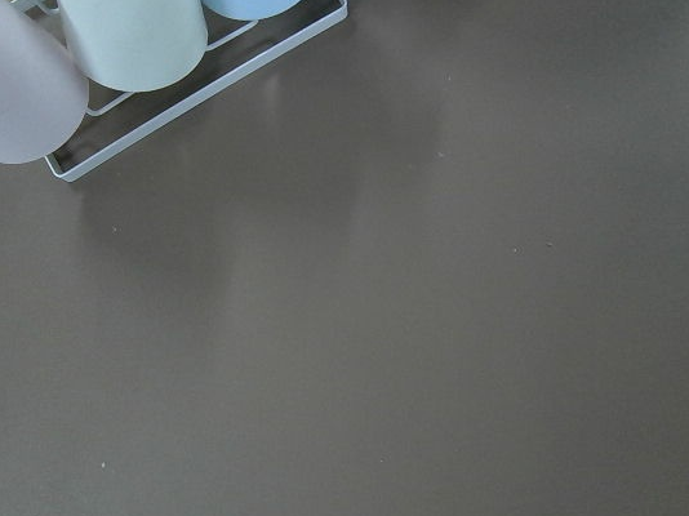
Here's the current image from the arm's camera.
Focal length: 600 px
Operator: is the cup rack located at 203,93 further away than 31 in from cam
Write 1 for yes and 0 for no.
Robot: 0
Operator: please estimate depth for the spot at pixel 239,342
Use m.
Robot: Around 0.388 m.
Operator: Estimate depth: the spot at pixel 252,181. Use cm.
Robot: Around 39.9 cm.
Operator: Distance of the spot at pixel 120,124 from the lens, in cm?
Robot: Around 40.4 cm.
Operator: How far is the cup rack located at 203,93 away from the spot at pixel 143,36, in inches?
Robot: Around 4.4 in.
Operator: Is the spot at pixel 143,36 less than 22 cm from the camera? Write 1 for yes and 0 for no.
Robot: 0
